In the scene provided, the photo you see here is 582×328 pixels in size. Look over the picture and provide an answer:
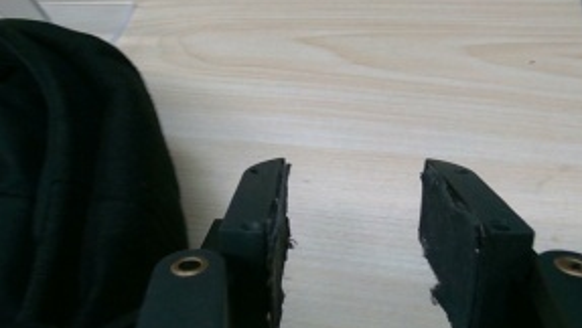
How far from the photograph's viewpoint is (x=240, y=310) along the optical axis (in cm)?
7.7

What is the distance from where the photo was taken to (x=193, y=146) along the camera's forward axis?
0.213 meters

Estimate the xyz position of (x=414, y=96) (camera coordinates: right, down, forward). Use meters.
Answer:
(0.058, -0.032, 0.205)

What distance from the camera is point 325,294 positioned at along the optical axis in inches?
6.39

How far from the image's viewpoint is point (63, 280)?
0.118m

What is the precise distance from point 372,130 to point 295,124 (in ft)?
0.120

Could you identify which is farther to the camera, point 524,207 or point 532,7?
point 532,7

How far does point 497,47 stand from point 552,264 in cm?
17.2

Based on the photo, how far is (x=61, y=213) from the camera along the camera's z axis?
0.123m

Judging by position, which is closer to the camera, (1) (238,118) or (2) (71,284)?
(2) (71,284)

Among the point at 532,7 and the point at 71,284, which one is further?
the point at 532,7

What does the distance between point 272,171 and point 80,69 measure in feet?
0.331

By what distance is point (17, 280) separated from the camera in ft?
0.431

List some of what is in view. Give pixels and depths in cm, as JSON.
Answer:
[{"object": "black cap", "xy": [9, 197], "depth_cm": 13.8}]

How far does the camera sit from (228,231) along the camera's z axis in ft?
0.245

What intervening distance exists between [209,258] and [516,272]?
5.0cm

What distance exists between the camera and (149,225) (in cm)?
12.5

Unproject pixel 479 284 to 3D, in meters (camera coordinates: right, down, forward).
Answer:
(0.031, 0.020, 0.071)
